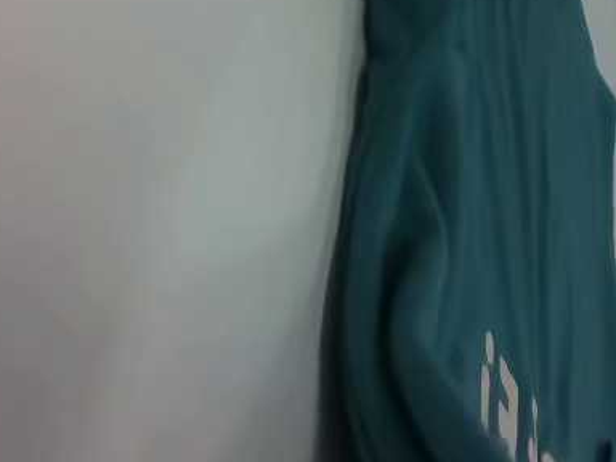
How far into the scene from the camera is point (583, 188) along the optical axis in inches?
27.46

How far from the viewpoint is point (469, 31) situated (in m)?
0.425

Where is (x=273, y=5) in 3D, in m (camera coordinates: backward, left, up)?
(-0.244, 0.009, 0.056)

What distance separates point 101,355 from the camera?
16.7cm

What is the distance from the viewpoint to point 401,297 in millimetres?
252

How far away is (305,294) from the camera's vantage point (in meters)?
0.242

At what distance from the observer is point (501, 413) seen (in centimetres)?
39.8

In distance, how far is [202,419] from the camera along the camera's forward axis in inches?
7.60

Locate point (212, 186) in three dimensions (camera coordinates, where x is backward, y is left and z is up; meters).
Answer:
(-0.206, 0.020, 0.009)

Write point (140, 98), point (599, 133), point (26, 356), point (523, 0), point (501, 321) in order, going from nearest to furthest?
point (26, 356), point (140, 98), point (501, 321), point (523, 0), point (599, 133)

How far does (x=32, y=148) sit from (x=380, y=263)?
122mm

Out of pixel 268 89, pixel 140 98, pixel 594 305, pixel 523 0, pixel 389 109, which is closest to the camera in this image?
pixel 140 98

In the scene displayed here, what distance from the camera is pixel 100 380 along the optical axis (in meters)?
0.166

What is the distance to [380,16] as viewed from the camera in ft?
1.002

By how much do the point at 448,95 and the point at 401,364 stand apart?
99mm

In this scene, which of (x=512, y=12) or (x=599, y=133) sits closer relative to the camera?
(x=512, y=12)

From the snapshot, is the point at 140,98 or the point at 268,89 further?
the point at 268,89

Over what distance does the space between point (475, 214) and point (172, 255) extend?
22.4 cm

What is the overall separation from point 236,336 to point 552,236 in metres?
0.372

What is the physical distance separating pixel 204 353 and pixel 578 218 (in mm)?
508

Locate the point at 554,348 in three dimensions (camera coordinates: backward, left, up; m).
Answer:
(-0.506, -0.128, -0.062)

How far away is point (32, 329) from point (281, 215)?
0.300 feet

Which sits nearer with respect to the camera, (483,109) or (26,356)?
(26,356)
